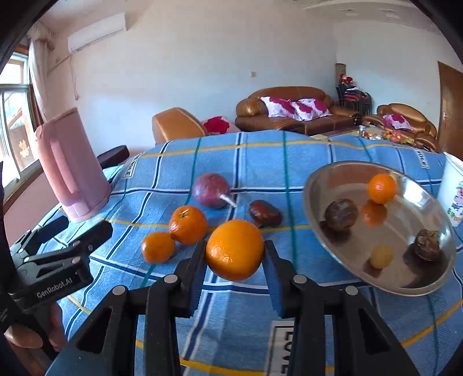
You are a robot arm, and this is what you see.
(1) How is the tangerine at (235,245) positioned relative to the camera? Give its x, y, z in inches, where the axes are x forward, y right, z up.
Solution: (3.9, 0.0, -1.1)
